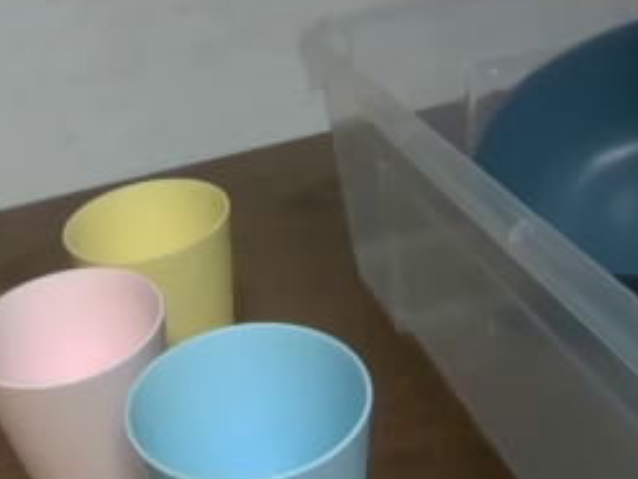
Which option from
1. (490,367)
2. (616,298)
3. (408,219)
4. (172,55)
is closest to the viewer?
(616,298)

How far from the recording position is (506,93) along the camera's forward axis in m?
0.444

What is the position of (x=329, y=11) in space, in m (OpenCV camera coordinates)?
(0.005, -0.160, 0.595)

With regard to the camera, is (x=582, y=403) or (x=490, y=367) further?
(x=490, y=367)

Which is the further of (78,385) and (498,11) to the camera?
(498,11)

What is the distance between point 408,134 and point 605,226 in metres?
0.149

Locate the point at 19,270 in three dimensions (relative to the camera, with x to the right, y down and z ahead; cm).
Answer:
(-18.6, 1.9, 49.9)

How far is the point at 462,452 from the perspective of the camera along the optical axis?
33.9 cm

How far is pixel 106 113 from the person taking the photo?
0.570 m

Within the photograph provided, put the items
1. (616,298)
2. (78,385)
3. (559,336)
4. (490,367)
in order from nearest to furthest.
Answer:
(616,298) < (559,336) < (78,385) < (490,367)

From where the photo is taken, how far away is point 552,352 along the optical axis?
25.2cm

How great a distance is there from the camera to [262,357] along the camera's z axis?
11.21 inches

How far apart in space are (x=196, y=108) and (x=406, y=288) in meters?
0.275

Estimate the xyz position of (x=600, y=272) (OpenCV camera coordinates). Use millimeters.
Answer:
(68, 8, 215)

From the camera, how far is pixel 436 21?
42.0 cm

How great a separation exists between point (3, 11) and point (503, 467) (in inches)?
16.05

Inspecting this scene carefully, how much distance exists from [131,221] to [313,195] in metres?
0.179

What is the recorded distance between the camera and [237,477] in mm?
303

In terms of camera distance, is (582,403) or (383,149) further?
(383,149)

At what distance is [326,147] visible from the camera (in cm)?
61.3

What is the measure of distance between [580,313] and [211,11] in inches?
16.51

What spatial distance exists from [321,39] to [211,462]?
206 millimetres

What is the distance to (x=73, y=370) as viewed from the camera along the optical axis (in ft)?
1.093
